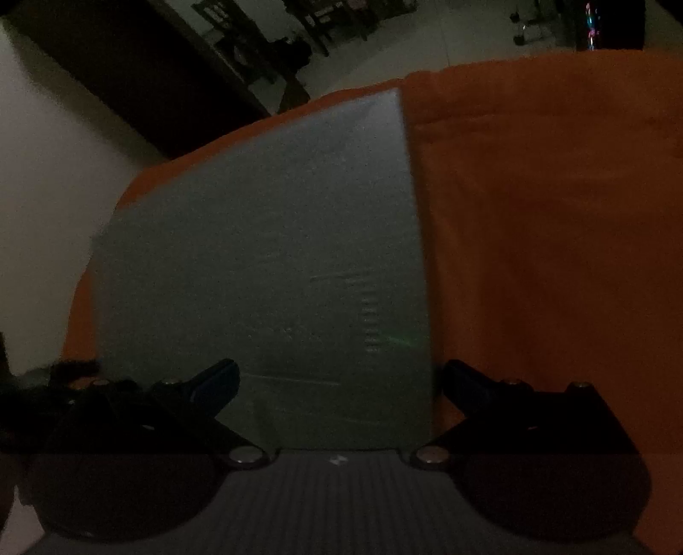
pixel x=522, y=526 observed depth (cm) = 3.5
pixel x=412, y=68 depth value (cm) = 132.5
pixel x=480, y=46 camera range (cm) = 114.0
est. distance pixel x=480, y=46 to pixel x=499, y=45 (cm) = 10.7
